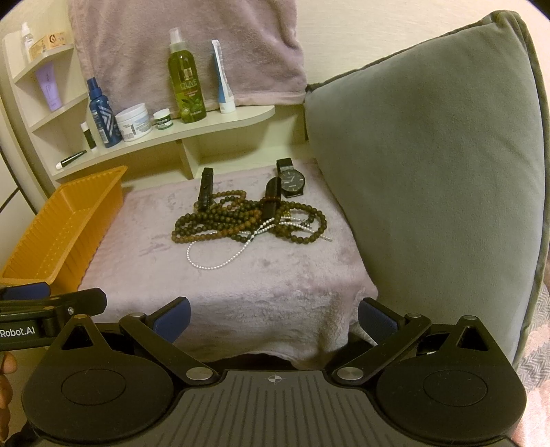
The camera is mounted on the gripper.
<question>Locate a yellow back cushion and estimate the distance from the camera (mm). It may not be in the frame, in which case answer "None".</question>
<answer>None</answer>
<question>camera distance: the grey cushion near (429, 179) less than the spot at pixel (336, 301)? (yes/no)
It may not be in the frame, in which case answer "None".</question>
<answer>Yes</answer>
